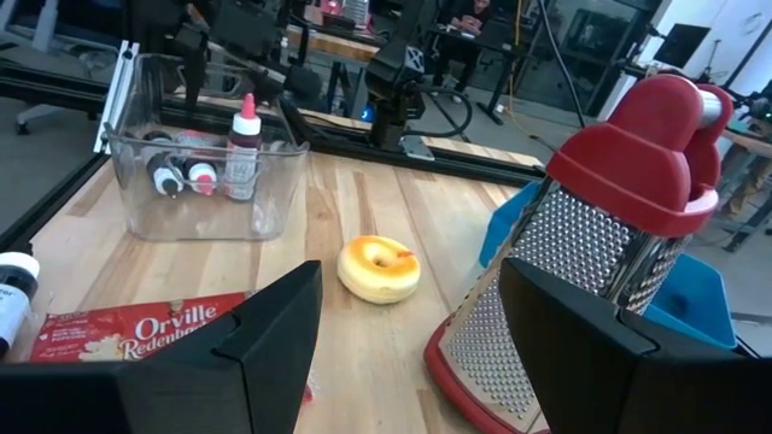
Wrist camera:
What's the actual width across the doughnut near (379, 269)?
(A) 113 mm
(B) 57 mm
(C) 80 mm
(C) 80 mm
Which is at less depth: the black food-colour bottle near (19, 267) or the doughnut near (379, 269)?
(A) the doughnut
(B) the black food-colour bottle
(B) the black food-colour bottle
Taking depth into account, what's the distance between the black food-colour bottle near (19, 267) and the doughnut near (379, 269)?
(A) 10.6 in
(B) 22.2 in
(A) 10.6 in
